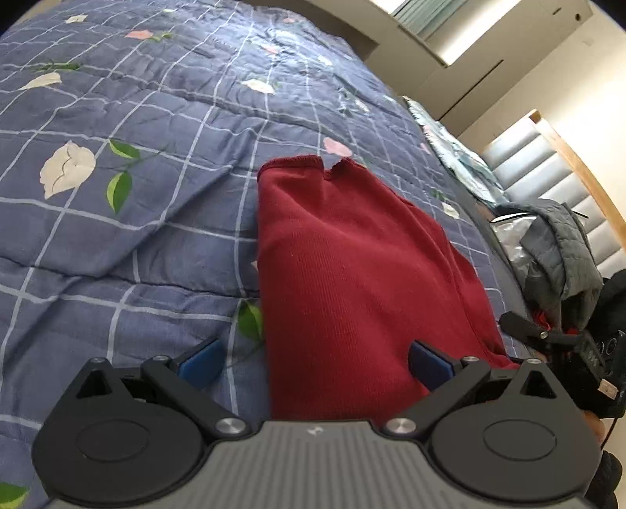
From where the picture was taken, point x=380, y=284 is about 16.1 centimeters away.
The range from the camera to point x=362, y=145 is 38.2 centimeters.
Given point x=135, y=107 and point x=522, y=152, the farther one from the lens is point x=522, y=152.
